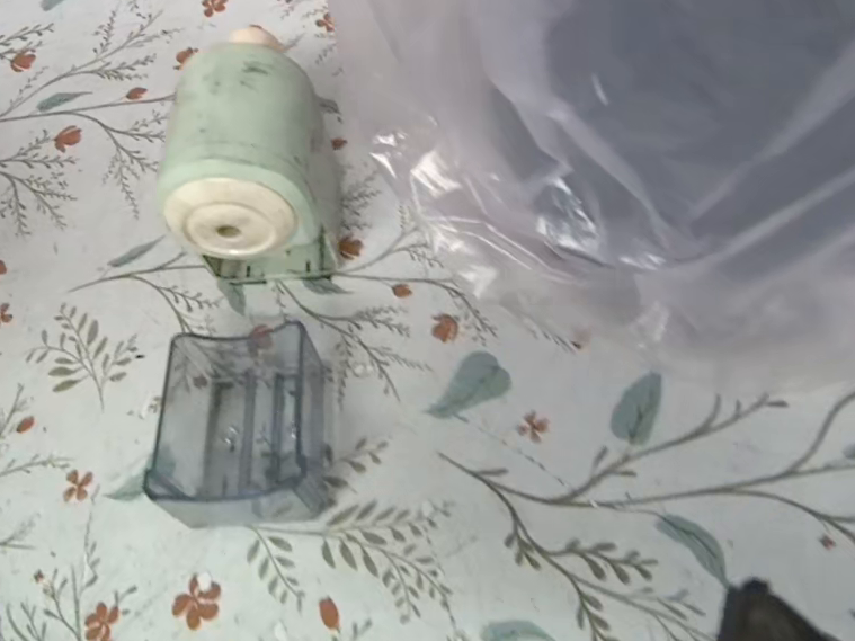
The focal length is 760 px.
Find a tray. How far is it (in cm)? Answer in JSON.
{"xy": [241, 426], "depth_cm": 30.2}
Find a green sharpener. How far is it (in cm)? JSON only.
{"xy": [246, 147], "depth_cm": 26.0}
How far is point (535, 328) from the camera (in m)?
0.30
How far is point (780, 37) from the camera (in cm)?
15.7
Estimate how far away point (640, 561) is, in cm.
25.1
